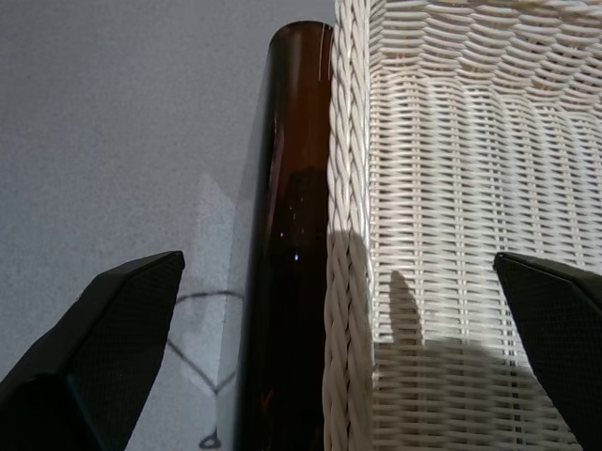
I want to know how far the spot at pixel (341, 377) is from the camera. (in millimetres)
122
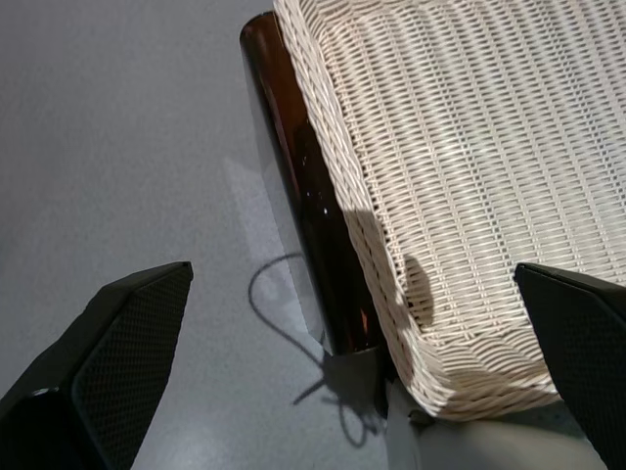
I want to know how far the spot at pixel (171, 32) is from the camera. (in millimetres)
727
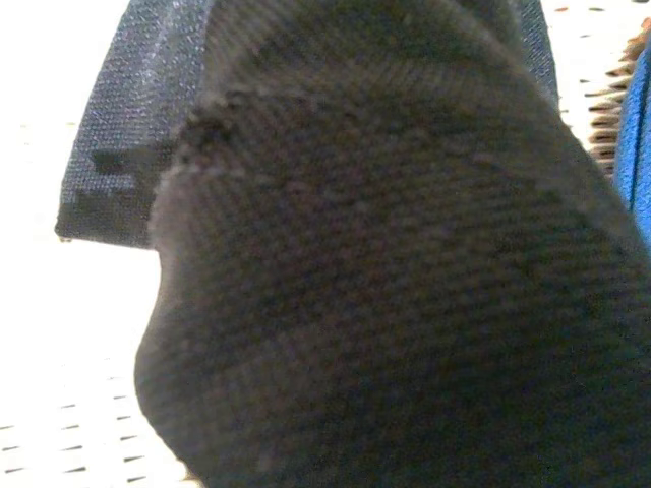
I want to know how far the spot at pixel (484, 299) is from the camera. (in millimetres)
61
